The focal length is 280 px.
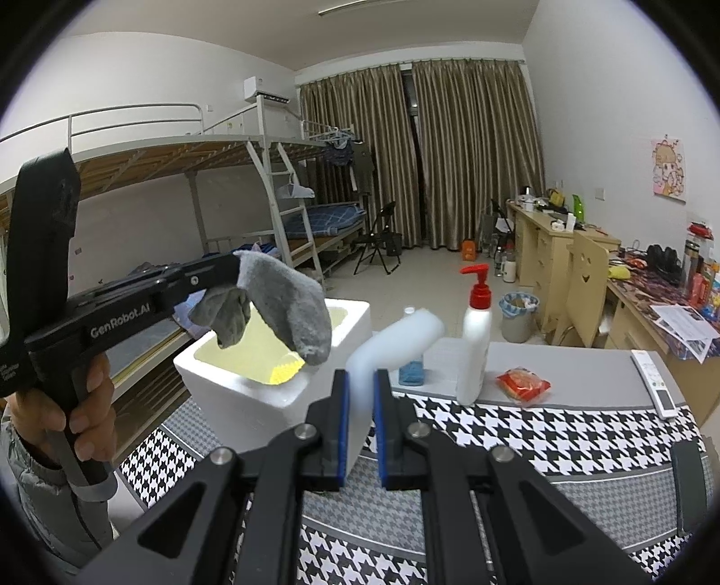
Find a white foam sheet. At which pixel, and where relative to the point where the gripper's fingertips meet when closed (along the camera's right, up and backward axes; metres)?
(396,338), offset (0.017, 0.021, -0.009)

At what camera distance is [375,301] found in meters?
2.44

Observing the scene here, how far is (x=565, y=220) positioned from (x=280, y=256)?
7.472 ft

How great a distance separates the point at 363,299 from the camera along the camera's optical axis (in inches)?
98.95

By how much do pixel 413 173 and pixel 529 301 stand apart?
2.56 metres

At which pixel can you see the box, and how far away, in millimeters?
[269,396], 200 millimeters

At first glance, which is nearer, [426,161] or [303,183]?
[426,161]

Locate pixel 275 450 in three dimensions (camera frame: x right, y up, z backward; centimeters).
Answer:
(-2.3, -4.0, -6.6)

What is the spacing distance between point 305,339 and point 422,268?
300.5 centimetres

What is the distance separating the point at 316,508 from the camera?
24.7 centimetres

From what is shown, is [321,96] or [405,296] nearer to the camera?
[405,296]

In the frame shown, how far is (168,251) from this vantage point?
6.461 ft

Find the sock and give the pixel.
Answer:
(288, 306)

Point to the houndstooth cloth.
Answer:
(540, 432)

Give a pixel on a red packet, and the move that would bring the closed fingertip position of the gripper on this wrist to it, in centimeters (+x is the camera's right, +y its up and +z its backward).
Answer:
(524, 383), offset (24.2, -7.7, -21.8)

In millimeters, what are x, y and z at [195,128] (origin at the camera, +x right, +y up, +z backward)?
(-1647, 1783, -1955)

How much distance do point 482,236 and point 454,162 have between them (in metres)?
1.04

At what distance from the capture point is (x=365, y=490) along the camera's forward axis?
26.5 centimetres

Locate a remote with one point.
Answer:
(652, 383)

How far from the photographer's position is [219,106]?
2.13 metres

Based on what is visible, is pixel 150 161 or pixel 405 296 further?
pixel 405 296

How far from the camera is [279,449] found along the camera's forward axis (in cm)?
6.7

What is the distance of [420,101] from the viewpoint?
9.305ft
